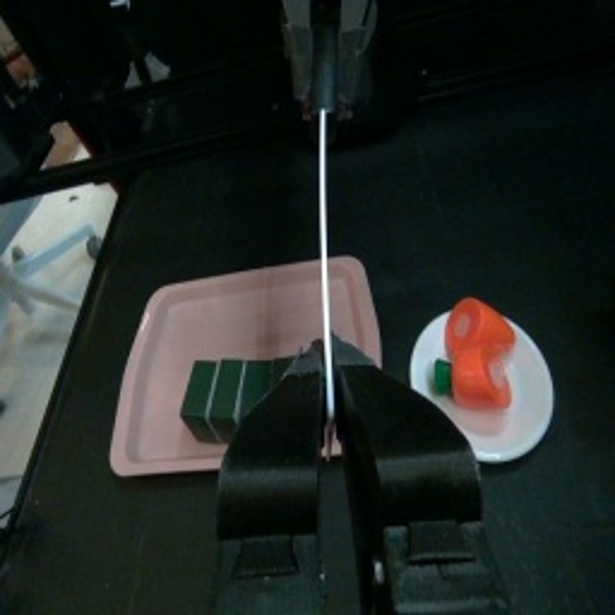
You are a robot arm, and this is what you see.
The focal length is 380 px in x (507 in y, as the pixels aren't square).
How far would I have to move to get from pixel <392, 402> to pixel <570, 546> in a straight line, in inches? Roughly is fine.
Approx. 8 inches
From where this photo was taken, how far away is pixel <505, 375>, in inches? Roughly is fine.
Approx. 10 inches
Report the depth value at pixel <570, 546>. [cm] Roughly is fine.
Approx. 22 centimetres
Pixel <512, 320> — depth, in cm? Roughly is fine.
Approx. 30 centimetres
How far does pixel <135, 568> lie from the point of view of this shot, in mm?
Approx. 267 millimetres
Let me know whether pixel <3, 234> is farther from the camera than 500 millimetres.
Yes
